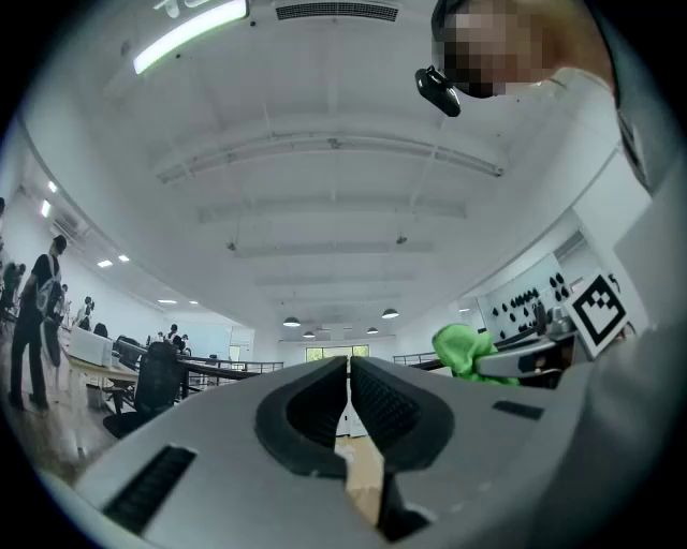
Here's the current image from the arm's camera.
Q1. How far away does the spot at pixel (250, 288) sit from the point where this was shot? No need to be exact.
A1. The depth is 477 centimeters.

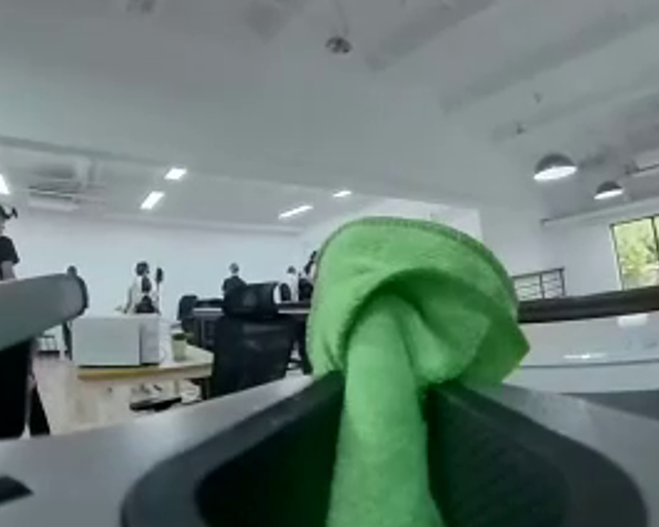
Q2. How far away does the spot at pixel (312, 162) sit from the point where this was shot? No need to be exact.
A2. The depth is 381 centimeters.

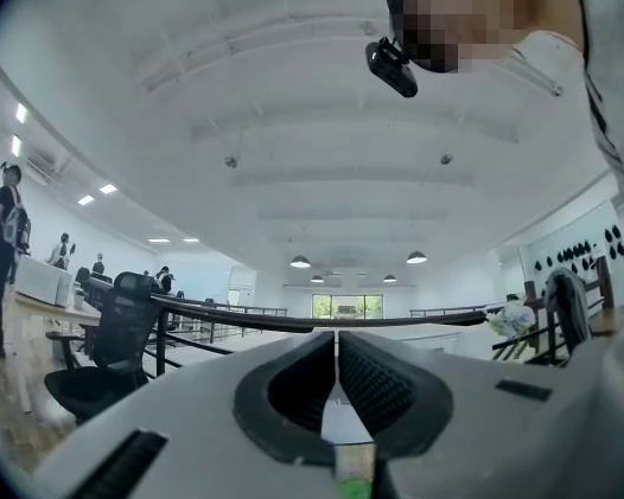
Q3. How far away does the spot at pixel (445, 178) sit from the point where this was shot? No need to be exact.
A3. The depth is 286 centimeters.

